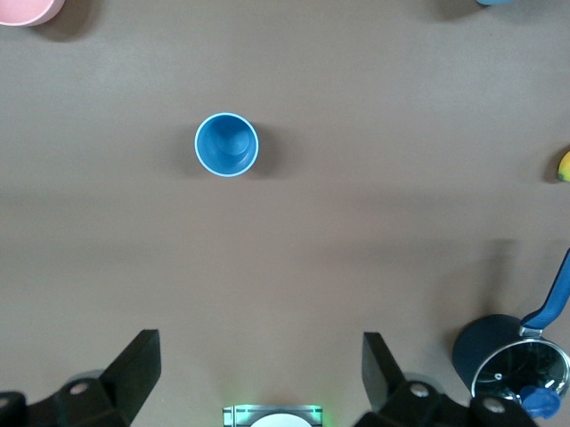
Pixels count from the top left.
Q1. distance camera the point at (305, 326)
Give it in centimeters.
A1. 62.9 centimeters, roughly.

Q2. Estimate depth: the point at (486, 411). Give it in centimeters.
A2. Maybe 9.3 centimeters.

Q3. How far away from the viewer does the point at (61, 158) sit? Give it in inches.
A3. 20.8 inches, roughly.

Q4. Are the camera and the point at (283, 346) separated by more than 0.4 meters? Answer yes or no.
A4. Yes.

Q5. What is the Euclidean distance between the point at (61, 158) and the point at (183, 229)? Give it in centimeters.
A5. Just about 21.5 centimeters.

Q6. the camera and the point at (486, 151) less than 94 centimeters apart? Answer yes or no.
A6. Yes.

